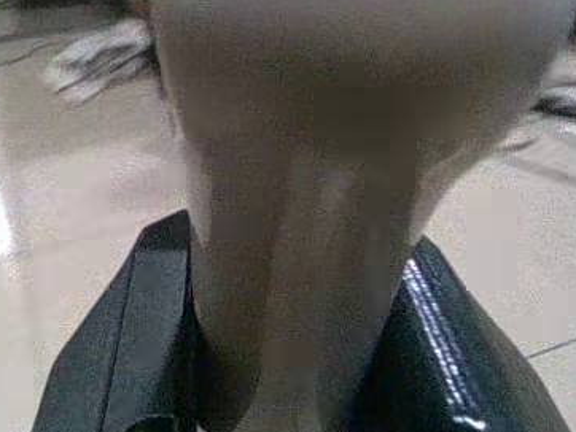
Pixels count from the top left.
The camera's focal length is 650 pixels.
Operator: what depth is the spot at pixel (x=268, y=327) at
Report lengths in metres. Answer in JSON.
Robot: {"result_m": 0.062}
Operator: What's the camera depth reading for the spot at pixel (x=363, y=339) in metres? Answer in JSON.
Robot: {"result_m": 0.066}
Operator: Let me know the depth of the spot at pixel (x=311, y=334). Report lengths in metres. Answer in JSON.
Robot: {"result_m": 0.062}
Operator: Compute the depth difference, the spot at pixel (x=29, y=248) minus the spot at pixel (x=225, y=323). Report lengths in metres. Answer in JSON.
Robot: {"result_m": 1.054}
Operator: So how far away from us is the spot at pixel (x=355, y=412) in this picture in metres? Answer in JSON.
Robot: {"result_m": 0.080}
